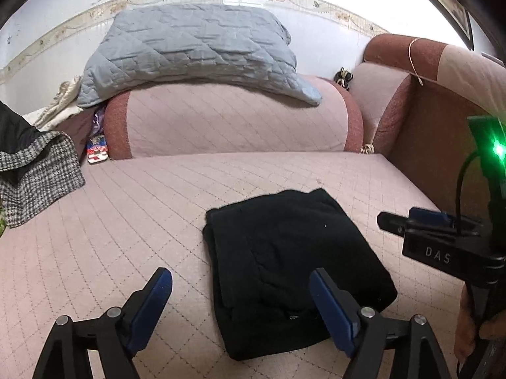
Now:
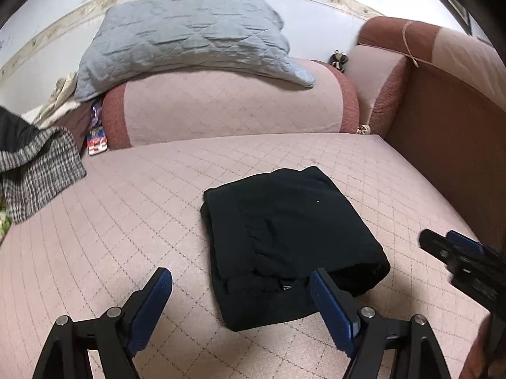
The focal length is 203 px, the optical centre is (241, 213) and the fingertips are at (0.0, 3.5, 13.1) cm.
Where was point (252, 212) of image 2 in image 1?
[258, 237]
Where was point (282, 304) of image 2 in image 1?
[287, 332]
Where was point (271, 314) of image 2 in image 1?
[275, 342]
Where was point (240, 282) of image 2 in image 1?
[245, 311]
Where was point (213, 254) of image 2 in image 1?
[216, 279]
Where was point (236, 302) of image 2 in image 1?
[239, 330]
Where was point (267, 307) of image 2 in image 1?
[271, 335]
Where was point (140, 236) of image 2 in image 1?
[138, 255]
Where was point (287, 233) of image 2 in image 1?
[294, 260]
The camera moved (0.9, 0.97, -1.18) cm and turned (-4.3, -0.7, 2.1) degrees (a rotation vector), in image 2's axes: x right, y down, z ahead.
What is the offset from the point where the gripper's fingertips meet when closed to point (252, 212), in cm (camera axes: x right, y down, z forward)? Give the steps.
Same point in image 1: (258, 237)
Lens distortion: small
Without the rotation = (258, 237) rotated by (4.3, 0.7, -2.1) degrees = (261, 221)
Disparity in x = 261 - 252 = 9 px, too small to triangulate
Depth by eye ≈ 23.4 cm
Right of the camera = (x - centre x) * depth / focal length = (252 - 241) * 23.4 / 203 = 1.3 cm
Down from the camera = (y - centre y) * depth / focal length = (212 - 213) * 23.4 / 203 = -0.1 cm
Offset = (right, down, depth) - fingertips = (1.3, -0.1, 23.4) - (0.0, 3.5, 13.1) = (1.3, -3.6, 10.3) cm
Would closing now pinch that exact spot? no
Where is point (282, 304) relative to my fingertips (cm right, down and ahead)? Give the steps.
Same point in image 1: (287, 332)
Lens distortion: too large to triangulate
Depth by eye ≈ 18.0 cm
Right of the camera ≈ 4.1 cm
Down from the camera ≈ 8.8 cm
Offset = (right, down, depth) - fingertips = (4.1, 8.8, 18.0) - (0.0, 3.5, 13.1) = (4.1, 5.3, 4.9) cm
Would closing now pinch that exact spot? no
